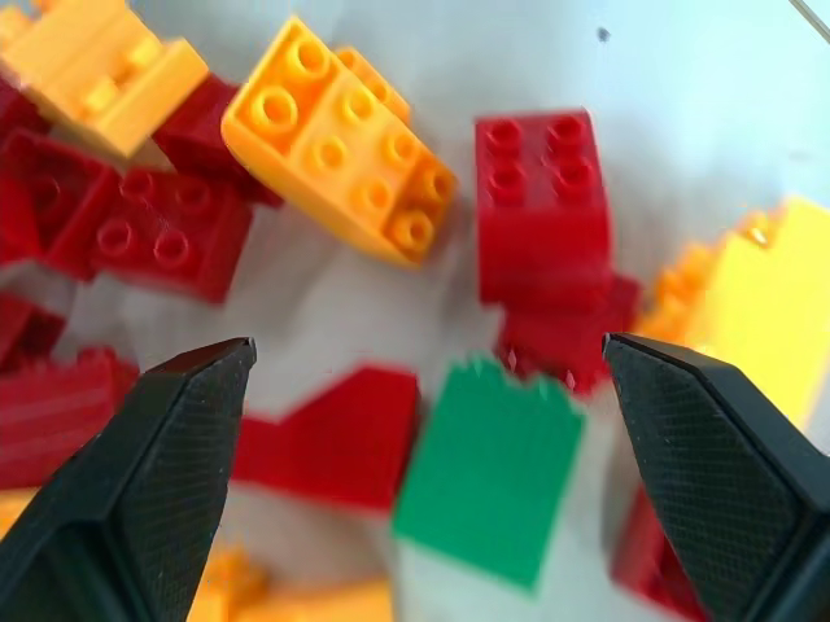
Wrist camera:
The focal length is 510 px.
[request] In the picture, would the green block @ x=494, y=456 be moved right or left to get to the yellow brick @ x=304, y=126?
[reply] left
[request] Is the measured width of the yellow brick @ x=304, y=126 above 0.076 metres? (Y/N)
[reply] N
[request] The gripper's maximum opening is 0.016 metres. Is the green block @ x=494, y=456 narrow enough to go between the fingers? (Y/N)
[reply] N
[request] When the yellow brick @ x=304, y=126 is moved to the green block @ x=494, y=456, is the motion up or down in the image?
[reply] down
